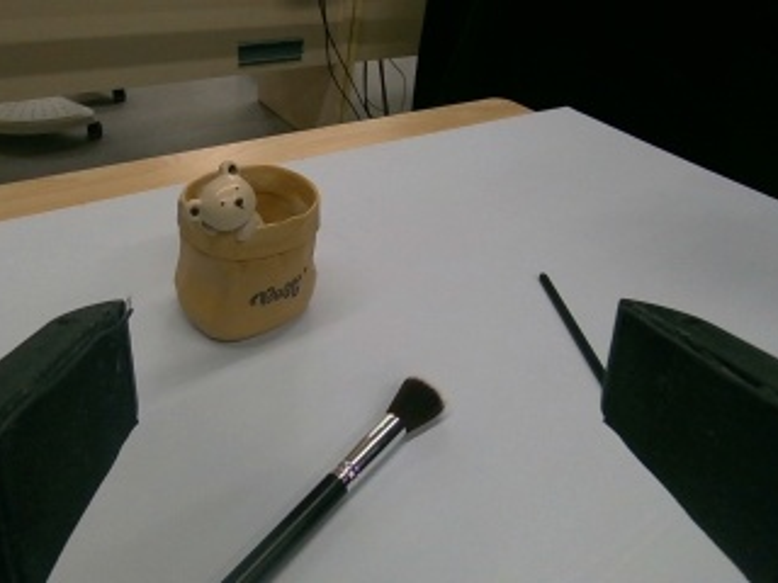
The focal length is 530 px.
I want a half-size crop that includes the cup. Which half do I discard, right or left? right
Suppose a robot drags the cup a little to the left. Relative to the image, is that away from the centre or toward the centre? away from the centre
